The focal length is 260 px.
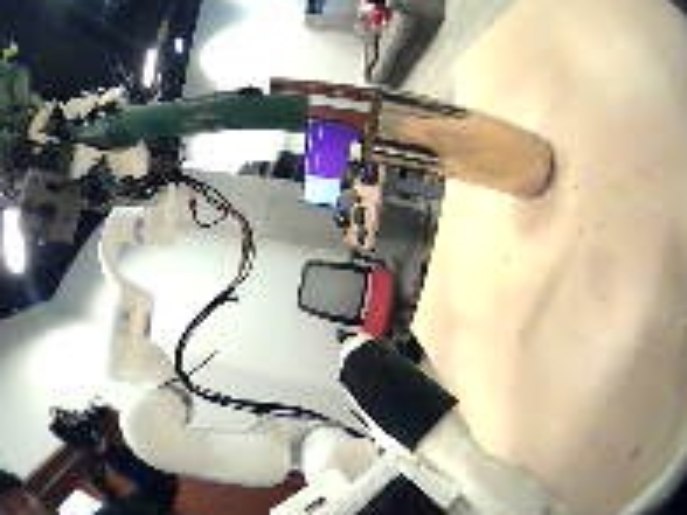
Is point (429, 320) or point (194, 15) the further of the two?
point (194, 15)

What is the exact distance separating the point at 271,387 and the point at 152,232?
1577mm

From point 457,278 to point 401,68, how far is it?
348.8 cm

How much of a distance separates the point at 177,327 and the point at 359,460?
1.805 metres

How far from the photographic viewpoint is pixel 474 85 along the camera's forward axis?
53.7cm

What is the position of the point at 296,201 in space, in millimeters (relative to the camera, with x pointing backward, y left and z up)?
(-2400, 422, 519)

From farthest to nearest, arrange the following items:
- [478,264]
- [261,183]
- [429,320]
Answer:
[261,183], [429,320], [478,264]

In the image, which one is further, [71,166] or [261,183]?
[261,183]

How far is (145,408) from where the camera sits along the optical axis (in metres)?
0.308

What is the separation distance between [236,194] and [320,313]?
4.409 feet

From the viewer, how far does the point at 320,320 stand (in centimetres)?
217.2

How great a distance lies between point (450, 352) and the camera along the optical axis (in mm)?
550

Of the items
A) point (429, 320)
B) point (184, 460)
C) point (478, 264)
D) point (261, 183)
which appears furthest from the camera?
point (261, 183)

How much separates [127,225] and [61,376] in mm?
1720

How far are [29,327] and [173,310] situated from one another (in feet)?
4.113

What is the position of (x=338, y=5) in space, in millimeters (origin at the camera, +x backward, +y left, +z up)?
(-2636, -186, 3267)

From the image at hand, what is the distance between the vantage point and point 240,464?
0.323m

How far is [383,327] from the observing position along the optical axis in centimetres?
161.9

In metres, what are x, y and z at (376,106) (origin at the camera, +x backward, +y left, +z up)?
(-0.307, -0.050, 0.184)

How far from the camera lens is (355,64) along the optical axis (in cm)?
340.0

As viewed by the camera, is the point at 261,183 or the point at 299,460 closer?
the point at 299,460

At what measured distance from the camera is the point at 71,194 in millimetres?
165

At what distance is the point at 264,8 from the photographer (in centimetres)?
294.5
